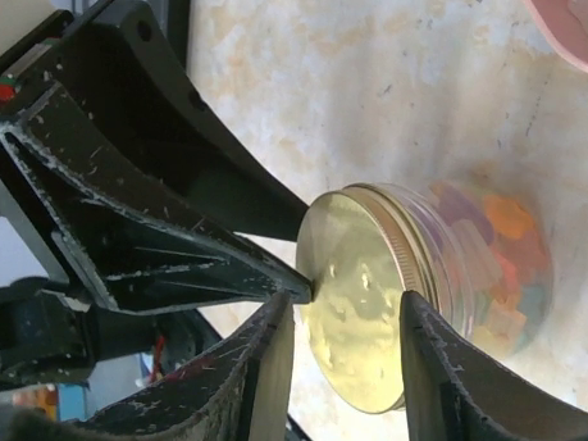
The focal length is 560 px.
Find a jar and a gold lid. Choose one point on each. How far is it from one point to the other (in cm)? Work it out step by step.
Jar: pixel (446, 242), depth ≈ 18.8 cm
Gold lid: pixel (355, 253), depth ≈ 19.6 cm
Offset across the image ≈ 3.1 cm
Depth offset = 19.6 − 18.8 = 0.8 cm
Total distance = √(offset across the image² + depth offset²) = √(3.1² + 0.8²) = 3.2 cm
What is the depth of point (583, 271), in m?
0.205
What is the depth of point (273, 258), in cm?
21.3
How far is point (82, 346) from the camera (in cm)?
47.7
